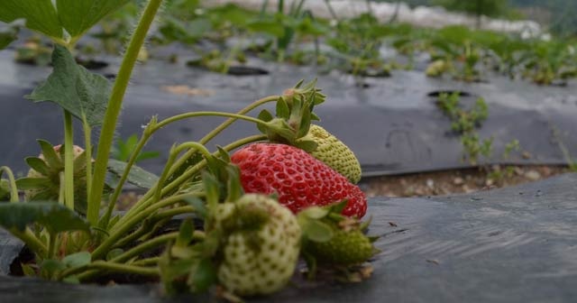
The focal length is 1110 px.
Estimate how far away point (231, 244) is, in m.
0.30
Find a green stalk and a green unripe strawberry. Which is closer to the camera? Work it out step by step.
Green stalk: pixel (184, 178), depth ≈ 37.0 cm
Green unripe strawberry: pixel (257, 245), depth ≈ 30.4 cm
Depths: 30.4 < 37.0
Answer: green unripe strawberry
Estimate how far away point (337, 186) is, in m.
0.37
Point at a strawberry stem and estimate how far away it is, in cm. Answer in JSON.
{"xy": [222, 129], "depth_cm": 38.6}
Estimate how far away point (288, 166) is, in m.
0.36
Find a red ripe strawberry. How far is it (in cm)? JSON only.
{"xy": [296, 178], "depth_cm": 35.8}
